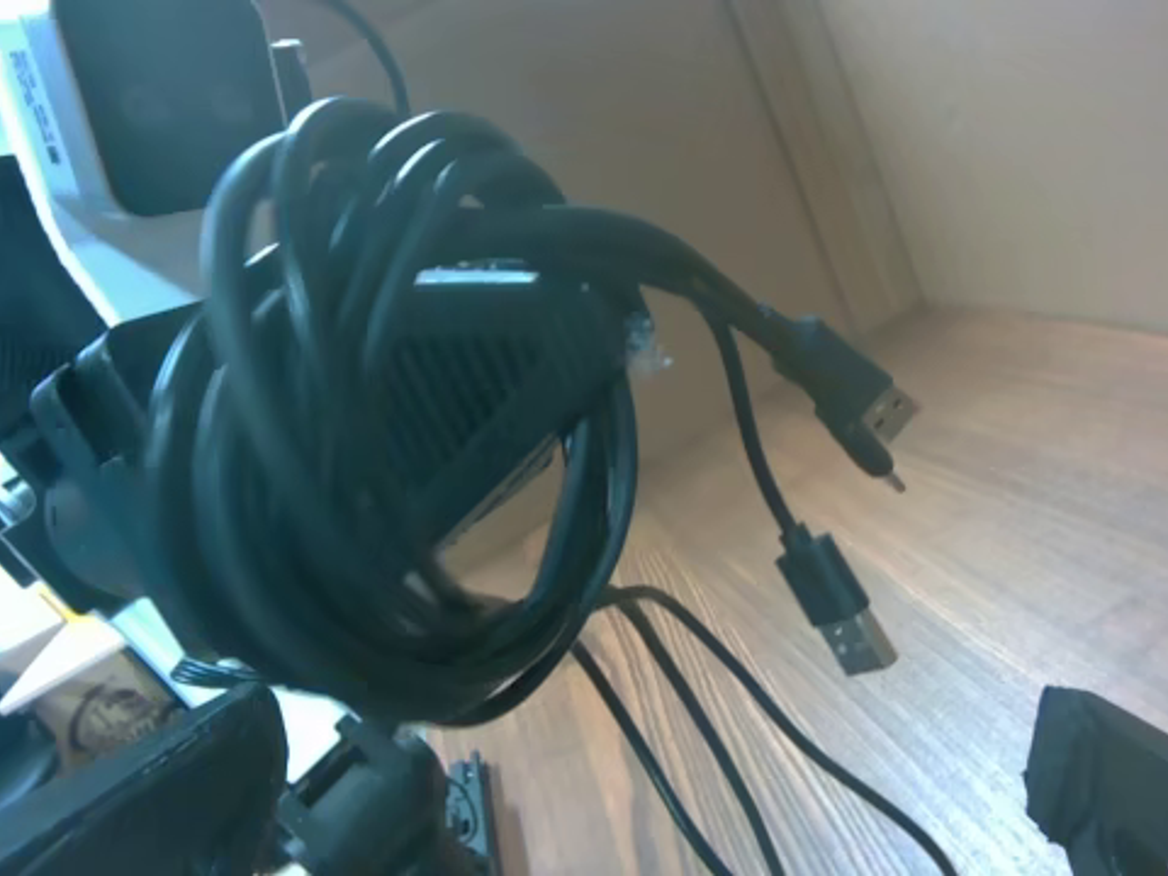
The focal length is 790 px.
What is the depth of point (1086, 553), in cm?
55.7
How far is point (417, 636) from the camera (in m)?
0.115
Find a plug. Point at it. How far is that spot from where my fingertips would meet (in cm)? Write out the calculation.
Where the fingertips would meet: pixel (669, 726), depth ≈ 9.5 cm
Plug: pixel (843, 410), depth ≈ 15.6 cm
Forward = object depth − fingertip depth = 15.6 − 9.5 = 6.1 cm
Right of the fingertips ≈ 3.4 cm
Down from the fingertips ≈ -4.0 cm
Total distance = √(forward² + right² + down²) = √(6.1² + 3.4² + (-4.0)²) = 8.0 cm
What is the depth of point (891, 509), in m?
0.709
